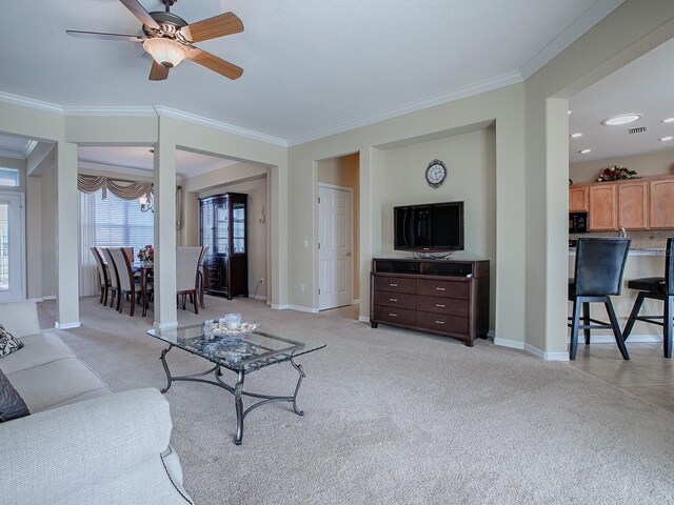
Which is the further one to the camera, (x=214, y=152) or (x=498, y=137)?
(x=214, y=152)

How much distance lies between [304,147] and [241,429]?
4.49 metres

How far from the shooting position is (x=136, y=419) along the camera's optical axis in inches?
35.5

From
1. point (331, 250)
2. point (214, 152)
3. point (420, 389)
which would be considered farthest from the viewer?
point (331, 250)

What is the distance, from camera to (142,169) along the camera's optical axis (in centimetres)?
768

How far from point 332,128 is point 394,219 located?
167 cm

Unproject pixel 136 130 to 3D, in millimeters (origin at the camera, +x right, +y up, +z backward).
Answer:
(-2441, 1480, -4430)

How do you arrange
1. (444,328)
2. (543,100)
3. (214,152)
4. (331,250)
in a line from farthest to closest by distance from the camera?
(331,250) > (214,152) > (444,328) > (543,100)

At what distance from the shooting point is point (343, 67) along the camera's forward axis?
11.1 feet

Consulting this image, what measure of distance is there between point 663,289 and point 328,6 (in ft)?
12.3

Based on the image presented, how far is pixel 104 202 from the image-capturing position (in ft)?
24.0

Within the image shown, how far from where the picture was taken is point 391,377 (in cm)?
279

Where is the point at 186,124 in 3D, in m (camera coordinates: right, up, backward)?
(-1.91, 1.63, -4.63)

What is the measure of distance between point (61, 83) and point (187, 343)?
3.27m

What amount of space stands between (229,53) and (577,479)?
12.1 feet

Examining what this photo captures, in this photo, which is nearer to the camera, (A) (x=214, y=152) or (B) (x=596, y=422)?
(B) (x=596, y=422)

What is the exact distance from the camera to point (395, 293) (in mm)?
4199

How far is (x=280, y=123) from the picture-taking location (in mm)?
4941

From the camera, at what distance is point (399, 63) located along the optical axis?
3312 millimetres

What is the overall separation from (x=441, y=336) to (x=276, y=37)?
3.25m

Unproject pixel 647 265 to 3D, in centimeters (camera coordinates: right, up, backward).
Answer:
(324, -14, -380)

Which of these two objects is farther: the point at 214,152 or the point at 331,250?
the point at 331,250

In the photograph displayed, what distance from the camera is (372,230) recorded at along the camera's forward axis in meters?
4.76
